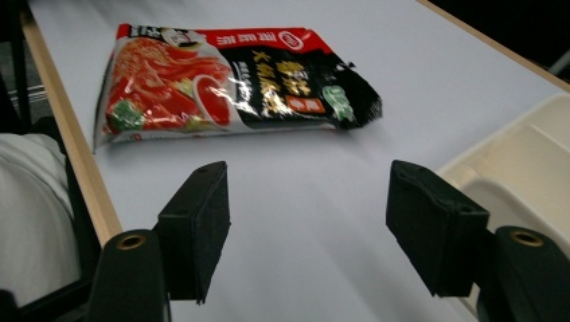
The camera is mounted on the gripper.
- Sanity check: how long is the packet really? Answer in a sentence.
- Lengthwise, the packet comes in at around 216 millimeters.
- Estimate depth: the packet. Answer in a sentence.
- Measured from the camera, the packet is 236 millimeters away.
